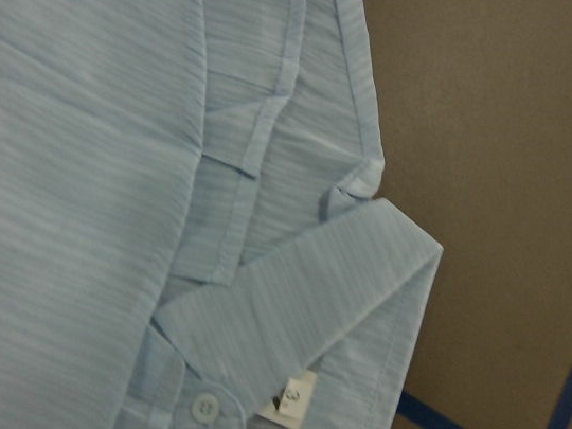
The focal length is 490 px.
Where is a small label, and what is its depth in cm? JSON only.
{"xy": [293, 399], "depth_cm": 21.8}
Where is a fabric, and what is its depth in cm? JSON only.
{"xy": [176, 235], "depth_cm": 22.0}
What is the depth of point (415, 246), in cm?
23.8
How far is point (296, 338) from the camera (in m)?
0.22
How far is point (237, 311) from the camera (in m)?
0.22
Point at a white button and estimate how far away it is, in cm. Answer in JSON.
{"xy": [207, 405], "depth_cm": 21.1}
